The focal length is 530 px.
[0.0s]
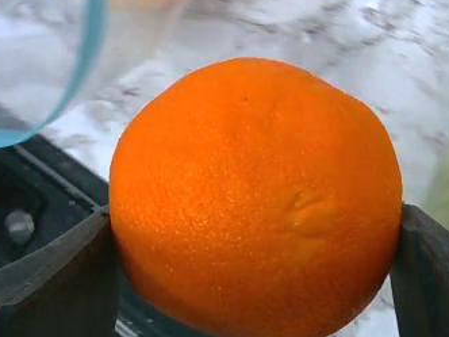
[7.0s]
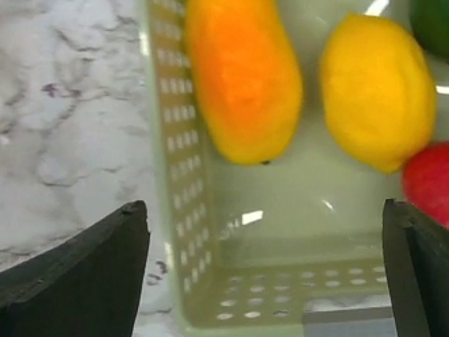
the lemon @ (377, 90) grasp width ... 0.061 m.
